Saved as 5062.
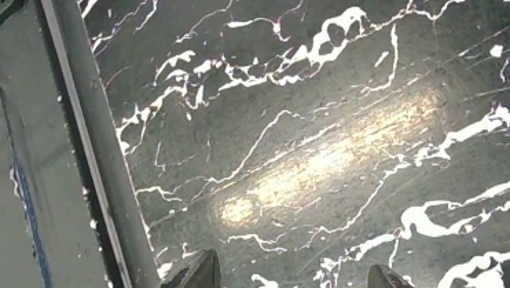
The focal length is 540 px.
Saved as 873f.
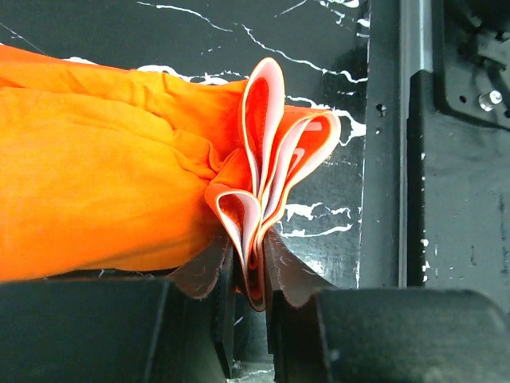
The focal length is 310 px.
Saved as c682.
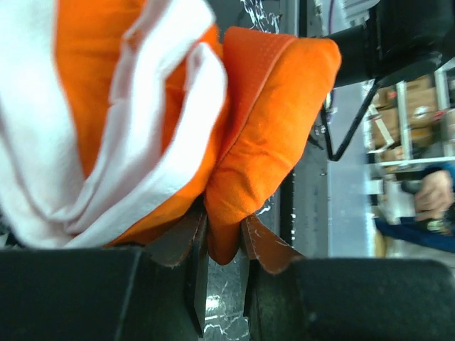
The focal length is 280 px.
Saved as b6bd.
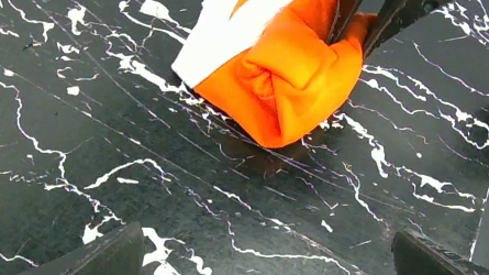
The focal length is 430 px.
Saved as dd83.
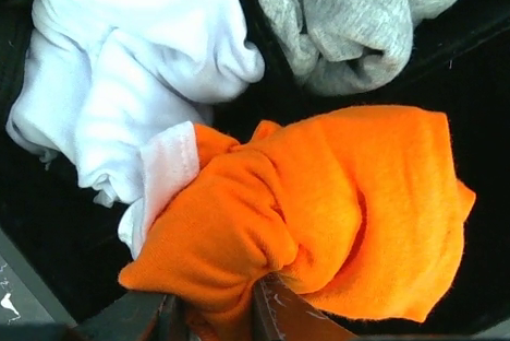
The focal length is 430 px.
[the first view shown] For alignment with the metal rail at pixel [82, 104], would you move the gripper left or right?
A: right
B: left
B
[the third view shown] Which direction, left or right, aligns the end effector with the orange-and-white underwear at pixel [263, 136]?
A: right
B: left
A
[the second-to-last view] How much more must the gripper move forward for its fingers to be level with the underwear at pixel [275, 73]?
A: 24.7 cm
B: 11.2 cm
B
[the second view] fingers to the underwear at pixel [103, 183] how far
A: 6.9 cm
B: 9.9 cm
A
